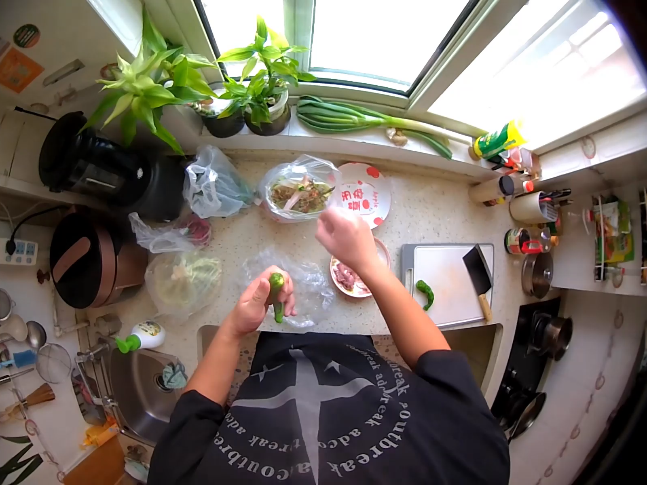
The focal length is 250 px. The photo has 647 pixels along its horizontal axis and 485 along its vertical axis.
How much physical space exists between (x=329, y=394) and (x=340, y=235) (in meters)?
0.25

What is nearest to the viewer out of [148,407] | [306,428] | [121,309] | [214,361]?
[306,428]

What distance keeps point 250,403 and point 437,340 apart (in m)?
0.33

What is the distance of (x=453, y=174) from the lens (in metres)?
0.75

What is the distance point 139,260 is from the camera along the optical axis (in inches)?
23.00

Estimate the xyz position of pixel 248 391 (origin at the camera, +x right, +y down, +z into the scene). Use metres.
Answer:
(-0.118, 0.252, 0.352)

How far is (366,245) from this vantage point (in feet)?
1.37

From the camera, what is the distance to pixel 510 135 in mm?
453

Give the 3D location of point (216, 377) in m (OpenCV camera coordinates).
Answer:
(-0.176, 0.236, 0.357)

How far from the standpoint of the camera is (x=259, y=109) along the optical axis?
1.407ft

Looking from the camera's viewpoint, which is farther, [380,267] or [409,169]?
[409,169]

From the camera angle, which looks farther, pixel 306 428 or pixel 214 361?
pixel 214 361

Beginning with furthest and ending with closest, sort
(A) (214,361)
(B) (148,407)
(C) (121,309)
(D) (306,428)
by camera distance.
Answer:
(B) (148,407)
(C) (121,309)
(A) (214,361)
(D) (306,428)

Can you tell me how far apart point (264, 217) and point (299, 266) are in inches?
7.17

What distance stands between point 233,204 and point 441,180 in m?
0.70

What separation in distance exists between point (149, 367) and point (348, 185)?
3.765 ft

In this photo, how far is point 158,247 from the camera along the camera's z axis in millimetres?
540

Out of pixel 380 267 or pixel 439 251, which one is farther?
pixel 439 251

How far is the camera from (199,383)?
0.35m

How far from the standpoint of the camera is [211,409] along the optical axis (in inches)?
12.82

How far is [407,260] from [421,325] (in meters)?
0.40

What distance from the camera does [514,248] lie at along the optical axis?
30.56 inches

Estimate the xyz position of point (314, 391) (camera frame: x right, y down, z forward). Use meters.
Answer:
(-0.007, 0.221, 0.324)
